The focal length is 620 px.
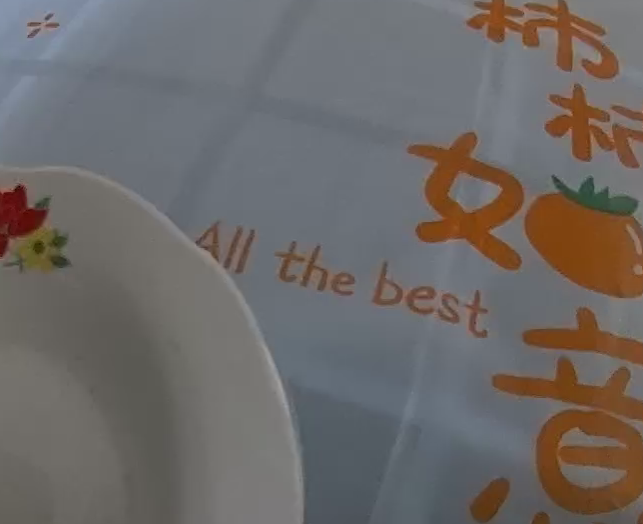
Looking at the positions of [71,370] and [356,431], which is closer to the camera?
[71,370]

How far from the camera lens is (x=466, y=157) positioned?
0.239 m

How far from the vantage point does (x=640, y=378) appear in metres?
0.194

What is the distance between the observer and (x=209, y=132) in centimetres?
23.9

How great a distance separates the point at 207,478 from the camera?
126mm

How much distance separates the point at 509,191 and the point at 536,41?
0.359 feet

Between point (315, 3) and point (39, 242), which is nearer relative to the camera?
point (39, 242)

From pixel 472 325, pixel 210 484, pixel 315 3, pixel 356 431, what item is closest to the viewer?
pixel 210 484

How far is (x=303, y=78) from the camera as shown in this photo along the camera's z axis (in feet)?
0.847

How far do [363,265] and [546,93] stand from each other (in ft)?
0.441

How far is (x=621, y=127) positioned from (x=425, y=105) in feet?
0.315

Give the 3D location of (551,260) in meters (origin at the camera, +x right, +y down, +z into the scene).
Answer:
(0.085, -0.004, 0.216)

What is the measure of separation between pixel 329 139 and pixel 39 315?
0.133m

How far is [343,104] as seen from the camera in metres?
0.251

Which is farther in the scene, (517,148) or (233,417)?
(517,148)

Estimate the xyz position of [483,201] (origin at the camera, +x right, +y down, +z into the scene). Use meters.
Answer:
(0.062, -0.025, 0.228)

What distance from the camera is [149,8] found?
28.6 cm

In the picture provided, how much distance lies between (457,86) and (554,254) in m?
0.089

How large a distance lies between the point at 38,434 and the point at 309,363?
8.5cm

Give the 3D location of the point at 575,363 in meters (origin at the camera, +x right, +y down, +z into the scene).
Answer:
(0.088, 0.031, 0.195)

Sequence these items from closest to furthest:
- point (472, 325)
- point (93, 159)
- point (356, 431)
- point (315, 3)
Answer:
point (356, 431) → point (472, 325) → point (93, 159) → point (315, 3)

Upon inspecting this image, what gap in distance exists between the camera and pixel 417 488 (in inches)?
6.70

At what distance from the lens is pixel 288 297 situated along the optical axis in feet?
0.660
